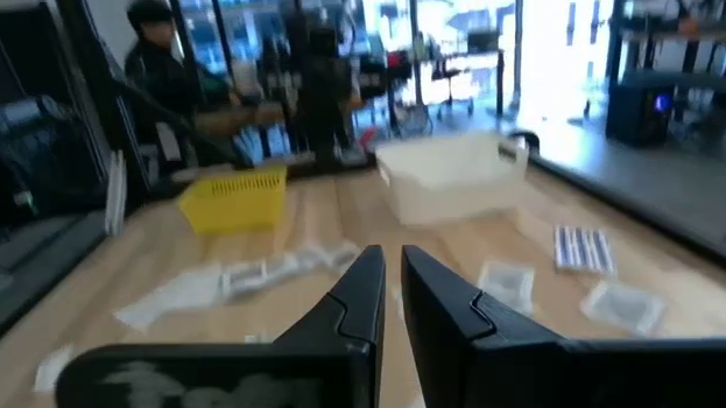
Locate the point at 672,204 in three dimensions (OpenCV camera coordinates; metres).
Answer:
(1.814, 0.003, 2.199)

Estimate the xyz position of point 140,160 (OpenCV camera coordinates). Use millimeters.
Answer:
(-412, -81, 701)

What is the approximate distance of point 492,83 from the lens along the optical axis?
4.161m

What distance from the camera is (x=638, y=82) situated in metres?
3.017

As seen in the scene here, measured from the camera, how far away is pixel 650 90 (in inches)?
114.04

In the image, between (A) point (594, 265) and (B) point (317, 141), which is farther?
(B) point (317, 141)

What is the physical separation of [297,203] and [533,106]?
13.918 feet

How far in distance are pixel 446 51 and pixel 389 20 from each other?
0.687m

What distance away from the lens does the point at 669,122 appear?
318.3 cm

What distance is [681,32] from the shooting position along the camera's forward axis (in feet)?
9.283

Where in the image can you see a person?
(156, 63)

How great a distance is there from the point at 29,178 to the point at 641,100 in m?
3.638

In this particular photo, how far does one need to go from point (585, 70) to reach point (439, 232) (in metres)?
4.516

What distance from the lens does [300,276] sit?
0.438m

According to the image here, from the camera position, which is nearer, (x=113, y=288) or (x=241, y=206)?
(x=113, y=288)

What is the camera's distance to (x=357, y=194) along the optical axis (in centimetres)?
65.2

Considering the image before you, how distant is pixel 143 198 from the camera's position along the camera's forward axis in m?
0.722

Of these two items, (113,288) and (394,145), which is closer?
(113,288)
